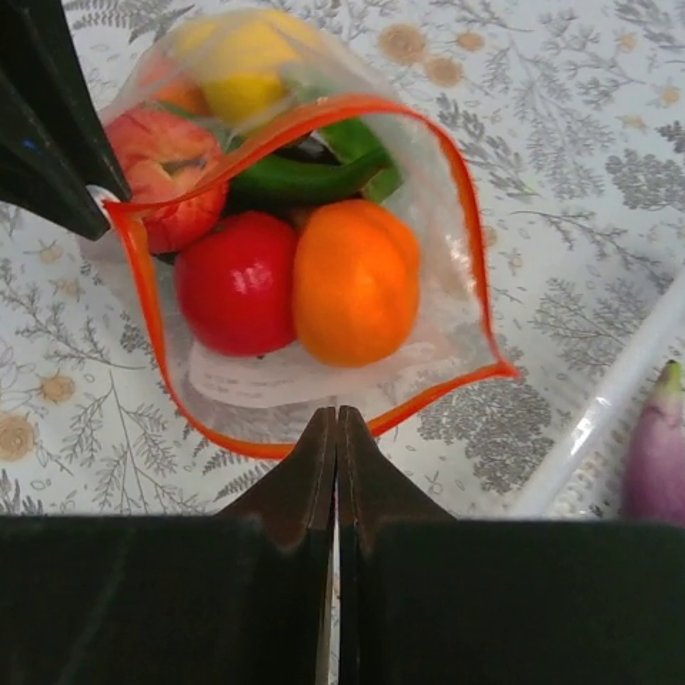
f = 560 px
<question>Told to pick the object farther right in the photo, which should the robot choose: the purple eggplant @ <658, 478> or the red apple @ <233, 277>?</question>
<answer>the purple eggplant</answer>
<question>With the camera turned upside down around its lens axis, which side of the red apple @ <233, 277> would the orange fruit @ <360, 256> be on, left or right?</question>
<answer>left</answer>
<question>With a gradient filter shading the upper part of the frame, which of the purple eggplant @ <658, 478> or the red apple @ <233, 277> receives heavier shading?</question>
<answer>the red apple</answer>
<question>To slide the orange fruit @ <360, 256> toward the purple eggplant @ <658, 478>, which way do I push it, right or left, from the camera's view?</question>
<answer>right</answer>
